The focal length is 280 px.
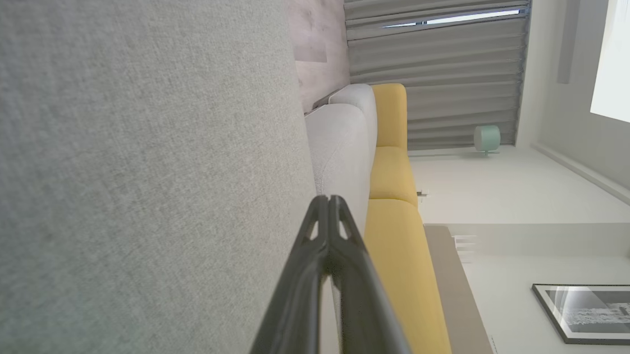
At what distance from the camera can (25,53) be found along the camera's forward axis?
0.282ft

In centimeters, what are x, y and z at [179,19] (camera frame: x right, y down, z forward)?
(-7.3, -8.5, 14.9)

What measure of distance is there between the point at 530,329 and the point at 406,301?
0.981 m

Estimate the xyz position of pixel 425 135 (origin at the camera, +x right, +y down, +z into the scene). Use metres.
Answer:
(1.463, -0.552, 3.573)

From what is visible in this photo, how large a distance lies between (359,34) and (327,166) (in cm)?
314.4

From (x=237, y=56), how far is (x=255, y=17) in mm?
62

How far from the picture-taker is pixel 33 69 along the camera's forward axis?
8.8 centimetres

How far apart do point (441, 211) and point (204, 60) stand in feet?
7.233

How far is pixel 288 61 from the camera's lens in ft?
1.084

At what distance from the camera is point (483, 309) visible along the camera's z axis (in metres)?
1.515

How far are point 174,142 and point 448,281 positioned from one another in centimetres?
161.0

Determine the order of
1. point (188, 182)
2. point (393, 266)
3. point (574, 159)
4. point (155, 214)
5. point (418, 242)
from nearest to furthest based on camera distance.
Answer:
point (155, 214) < point (188, 182) < point (393, 266) < point (418, 242) < point (574, 159)

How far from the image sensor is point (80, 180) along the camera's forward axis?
3.96 inches

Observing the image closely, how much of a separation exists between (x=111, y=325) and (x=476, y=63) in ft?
12.703

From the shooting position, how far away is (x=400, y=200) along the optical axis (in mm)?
1748

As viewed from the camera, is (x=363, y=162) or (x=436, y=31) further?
(x=436, y=31)

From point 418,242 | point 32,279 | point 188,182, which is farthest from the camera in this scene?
point 418,242

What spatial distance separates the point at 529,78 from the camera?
3004 millimetres

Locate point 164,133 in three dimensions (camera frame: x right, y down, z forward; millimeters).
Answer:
(-74, -21, 137)

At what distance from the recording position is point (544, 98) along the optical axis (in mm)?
3038

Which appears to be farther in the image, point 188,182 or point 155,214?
point 188,182

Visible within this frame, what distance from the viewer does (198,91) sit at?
0.529 feet

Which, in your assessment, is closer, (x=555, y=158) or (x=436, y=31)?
(x=555, y=158)
